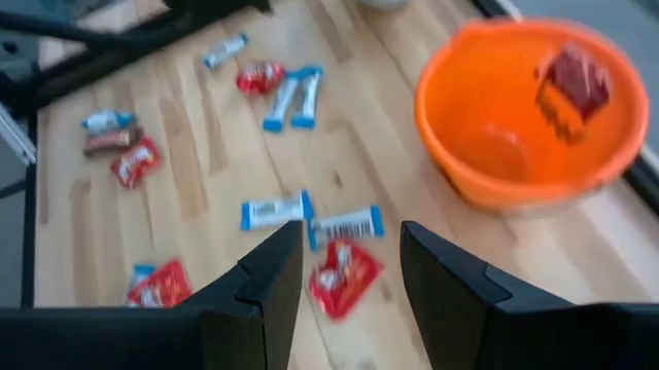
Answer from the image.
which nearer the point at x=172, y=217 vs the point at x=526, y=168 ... The point at x=526, y=168.
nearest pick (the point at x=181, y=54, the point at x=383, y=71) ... The point at x=383, y=71.
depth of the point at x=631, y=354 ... 3.8 centimetres.
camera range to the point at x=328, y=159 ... 43.3 centimetres.
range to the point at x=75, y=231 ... 47.9 centimetres.
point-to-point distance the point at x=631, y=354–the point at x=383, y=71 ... 46.3 centimetres.
